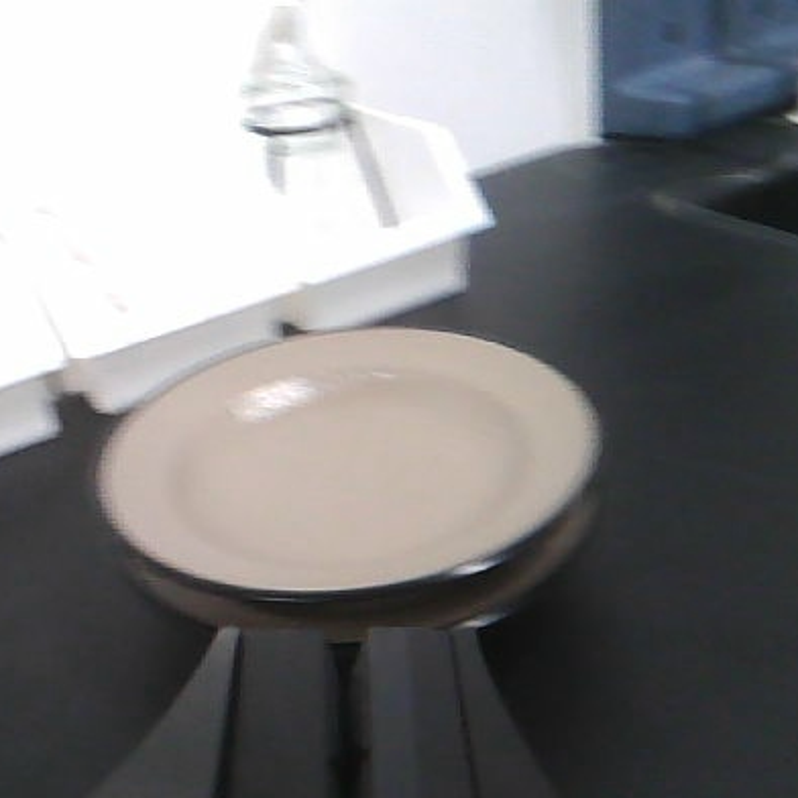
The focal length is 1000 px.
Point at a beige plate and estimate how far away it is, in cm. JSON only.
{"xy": [338, 463], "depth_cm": 49.3}
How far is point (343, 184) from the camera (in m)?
0.777
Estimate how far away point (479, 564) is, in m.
0.372
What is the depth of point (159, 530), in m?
0.437
